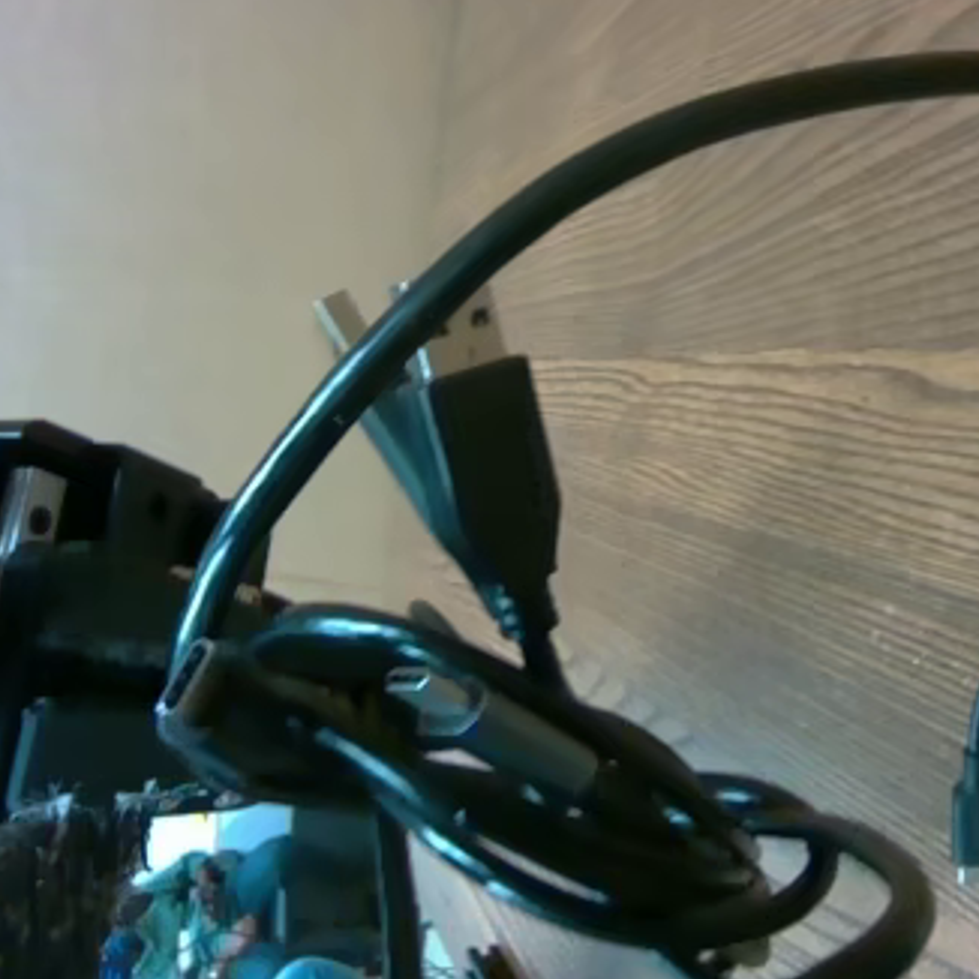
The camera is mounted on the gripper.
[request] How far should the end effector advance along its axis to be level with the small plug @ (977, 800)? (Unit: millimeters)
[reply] About 138 mm, forward only.
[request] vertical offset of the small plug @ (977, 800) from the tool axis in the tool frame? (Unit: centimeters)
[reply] It's 11.8 cm down in the gripper's frame.
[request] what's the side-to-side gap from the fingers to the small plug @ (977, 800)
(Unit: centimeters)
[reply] It's 10.0 cm to the right.
